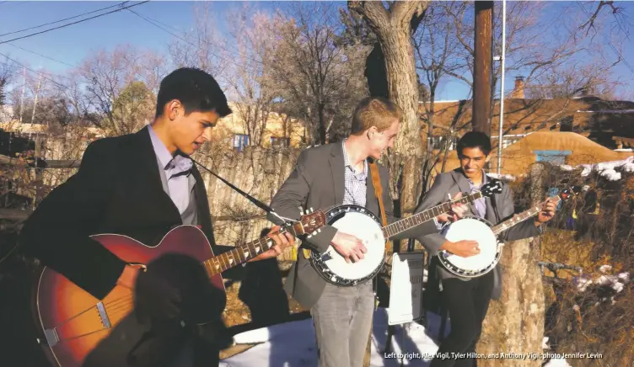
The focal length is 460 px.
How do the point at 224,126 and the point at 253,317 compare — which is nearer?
the point at 253,317

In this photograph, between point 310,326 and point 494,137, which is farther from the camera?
point 494,137

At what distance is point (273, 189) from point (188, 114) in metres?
5.87

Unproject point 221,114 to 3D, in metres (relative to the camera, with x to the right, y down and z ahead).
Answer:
(-0.47, -0.34, 2.28)

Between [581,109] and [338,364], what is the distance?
76.6 feet

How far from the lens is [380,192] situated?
3043 millimetres

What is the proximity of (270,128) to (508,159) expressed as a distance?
51.5 feet

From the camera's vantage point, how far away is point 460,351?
3367 mm

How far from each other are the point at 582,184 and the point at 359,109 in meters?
3.83

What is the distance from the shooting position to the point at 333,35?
18.0 metres

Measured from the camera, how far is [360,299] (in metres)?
2.80

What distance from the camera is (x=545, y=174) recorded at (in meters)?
5.85

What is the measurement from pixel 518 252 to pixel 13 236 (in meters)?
6.37

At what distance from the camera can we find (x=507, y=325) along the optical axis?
12.2ft

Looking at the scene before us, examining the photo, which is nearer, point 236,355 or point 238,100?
point 236,355

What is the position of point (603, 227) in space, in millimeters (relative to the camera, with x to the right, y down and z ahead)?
(3272, 506, 5277)

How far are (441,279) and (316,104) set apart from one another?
54.6 feet

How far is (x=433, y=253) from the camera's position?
11.4ft

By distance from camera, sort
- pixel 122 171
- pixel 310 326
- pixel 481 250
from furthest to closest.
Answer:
pixel 310 326, pixel 481 250, pixel 122 171

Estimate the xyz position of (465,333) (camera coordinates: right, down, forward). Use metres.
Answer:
(1.09, 1.10, 3.37)

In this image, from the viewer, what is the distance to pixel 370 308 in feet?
9.41

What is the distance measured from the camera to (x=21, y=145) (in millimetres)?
9500

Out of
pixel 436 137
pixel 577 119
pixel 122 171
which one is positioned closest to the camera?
pixel 122 171
